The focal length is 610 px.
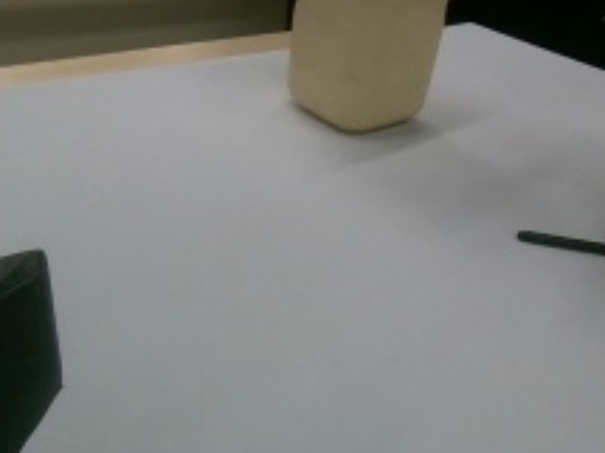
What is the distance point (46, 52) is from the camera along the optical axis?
1.495 m

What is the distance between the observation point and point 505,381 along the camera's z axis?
0.241m

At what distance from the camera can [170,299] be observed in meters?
0.258

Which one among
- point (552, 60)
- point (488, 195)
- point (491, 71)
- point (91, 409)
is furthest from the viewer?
point (552, 60)

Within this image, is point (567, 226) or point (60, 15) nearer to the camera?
point (567, 226)

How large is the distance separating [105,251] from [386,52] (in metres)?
0.220

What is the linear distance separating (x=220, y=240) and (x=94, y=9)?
1.434 m

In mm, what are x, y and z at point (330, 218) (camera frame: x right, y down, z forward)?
(15, -4, 329)

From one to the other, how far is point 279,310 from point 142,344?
5.9 cm

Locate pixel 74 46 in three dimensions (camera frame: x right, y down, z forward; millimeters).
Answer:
(-580, -457, 1536)

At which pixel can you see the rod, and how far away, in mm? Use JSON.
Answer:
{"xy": [575, 243], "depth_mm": 332}

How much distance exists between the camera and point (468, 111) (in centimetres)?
48.8

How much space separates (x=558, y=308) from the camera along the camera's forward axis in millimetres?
284

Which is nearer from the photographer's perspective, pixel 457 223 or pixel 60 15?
pixel 457 223

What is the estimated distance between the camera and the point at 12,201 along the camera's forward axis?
0.306 meters

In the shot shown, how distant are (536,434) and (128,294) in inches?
6.65

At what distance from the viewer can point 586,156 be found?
43.9 centimetres

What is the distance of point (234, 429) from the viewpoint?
20.6cm
